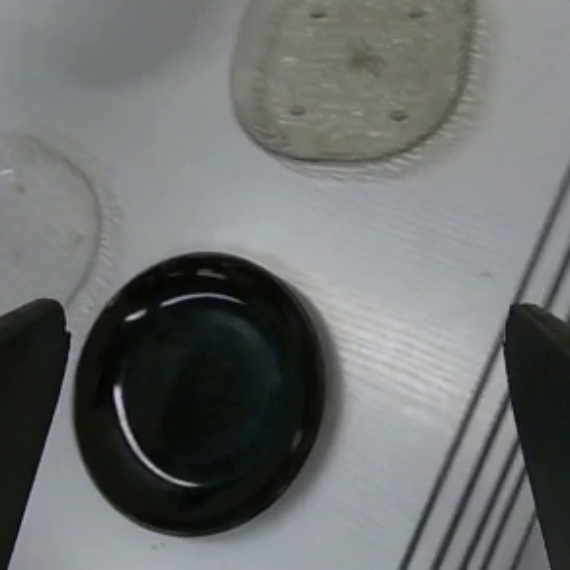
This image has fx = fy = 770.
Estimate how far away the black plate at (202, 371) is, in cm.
41.1
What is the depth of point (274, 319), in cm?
41.5
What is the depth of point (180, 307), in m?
0.439
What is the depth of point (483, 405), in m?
0.378
